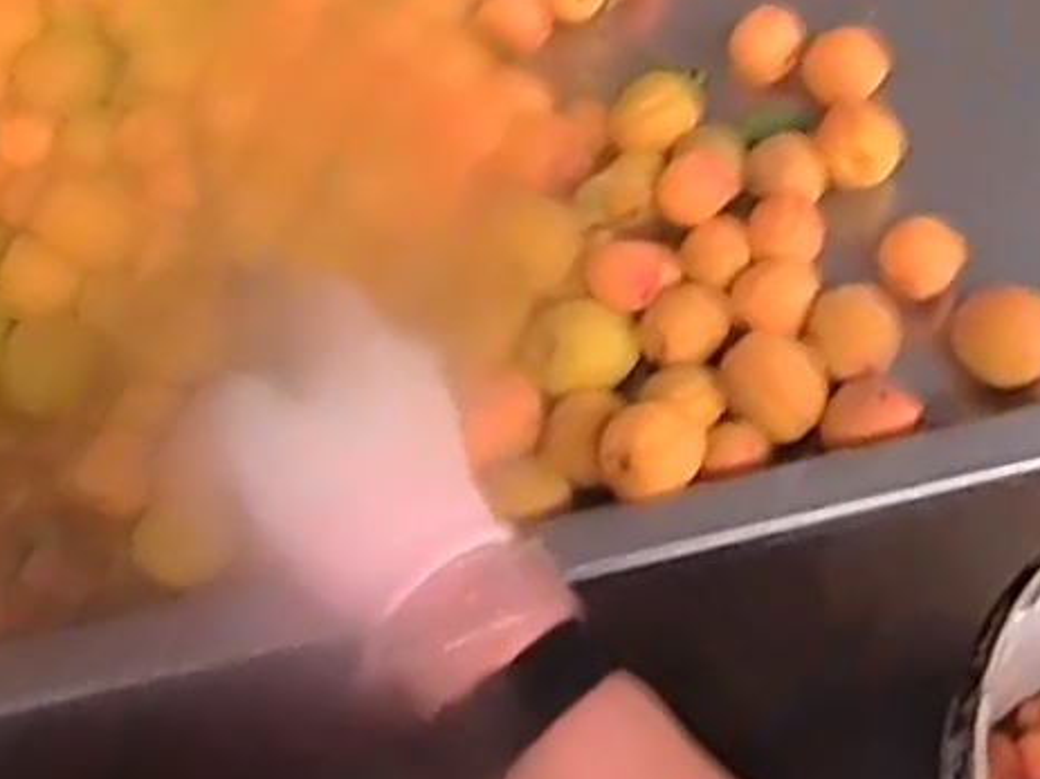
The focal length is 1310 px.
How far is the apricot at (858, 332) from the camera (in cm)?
62.2
